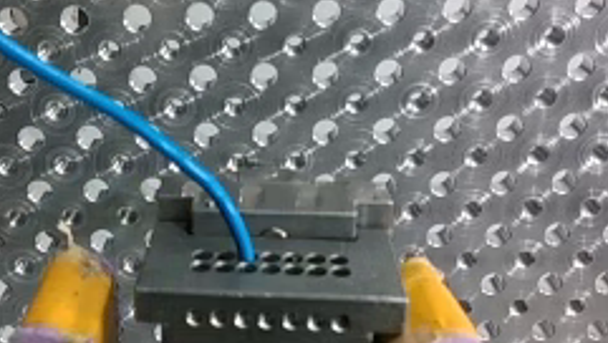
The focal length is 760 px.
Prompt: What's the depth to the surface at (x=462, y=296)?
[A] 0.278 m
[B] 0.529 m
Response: A

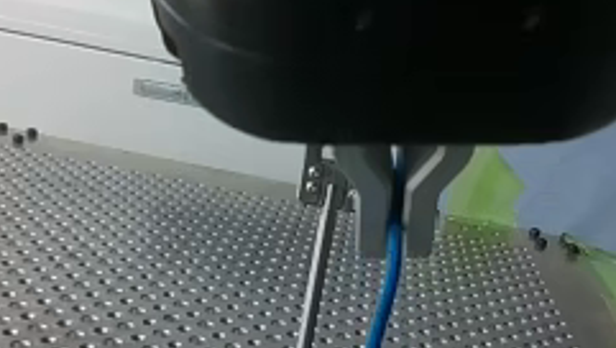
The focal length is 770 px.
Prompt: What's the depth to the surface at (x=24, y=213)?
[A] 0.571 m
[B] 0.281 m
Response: A

